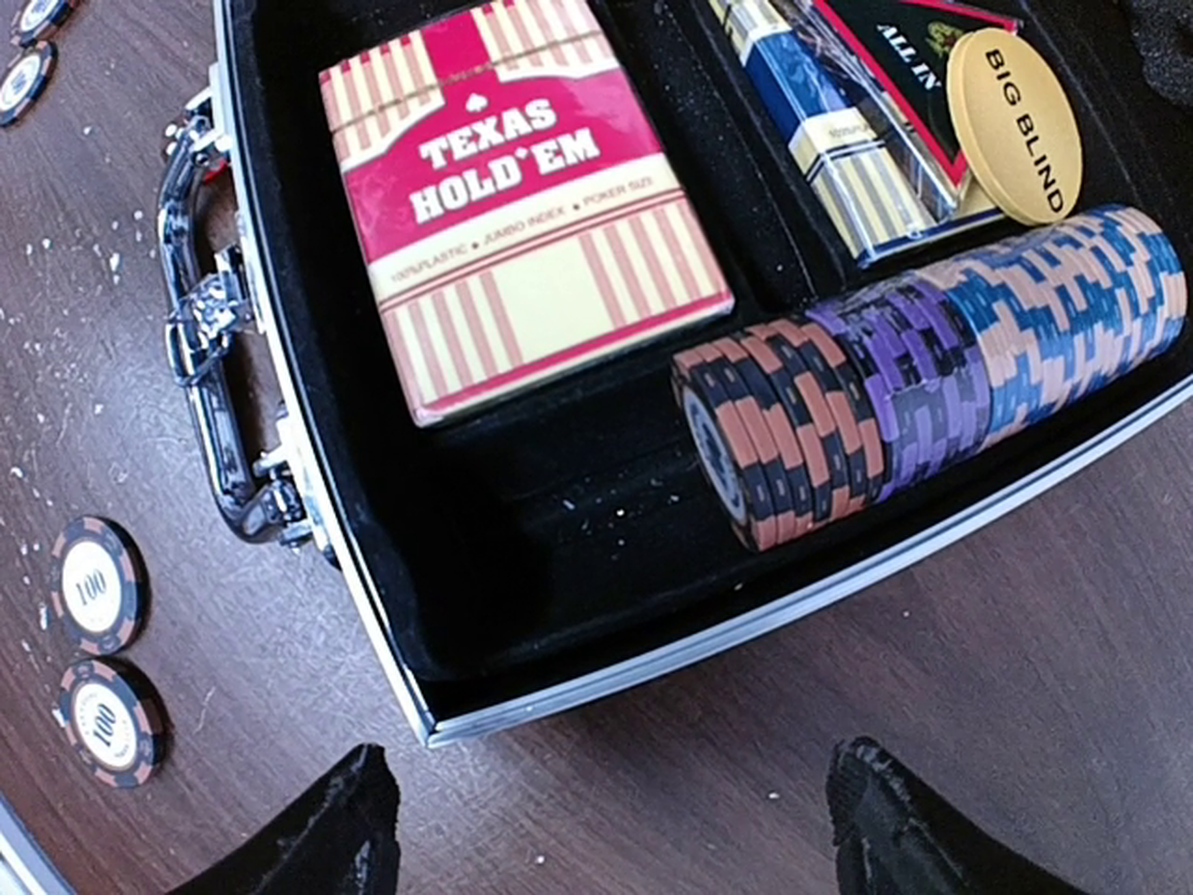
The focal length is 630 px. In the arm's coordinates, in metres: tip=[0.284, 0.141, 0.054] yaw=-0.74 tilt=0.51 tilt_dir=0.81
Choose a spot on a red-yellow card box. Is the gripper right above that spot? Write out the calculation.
Red-yellow card box: at (513, 196)
Where the gripper would land: (613, 701)
Offset right in the image ~ -0.016 m
Offset up in the image ~ 0.106 m
Image right, in the arm's axes = (cos(yaw), sin(yaw)) = (cos(-0.74), sin(-0.74)) = (0.738, -0.674)
Image up, in the arm's axes = (-sin(yaw), cos(yaw)) = (0.674, 0.738)
Move = offset right * image right + offset up * image up = -0.016 * (0.738, -0.674) + 0.106 * (0.674, 0.738) = (0.060, 0.089) m
New position = tip + move = (0.284, 0.141) + (0.060, 0.089) = (0.344, 0.230) m
Length of the move = sqrt(0.060**2 + 0.089**2) = 0.107 m
Lined up (within 0.02 m)? 0.107 >= 0.02, so no
